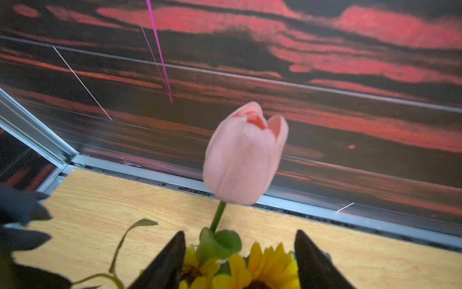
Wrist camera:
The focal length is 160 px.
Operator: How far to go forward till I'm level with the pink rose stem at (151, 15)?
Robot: 10.4 centimetres
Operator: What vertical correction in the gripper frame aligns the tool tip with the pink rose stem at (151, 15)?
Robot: 11.8 centimetres up
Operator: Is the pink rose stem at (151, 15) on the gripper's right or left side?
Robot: left
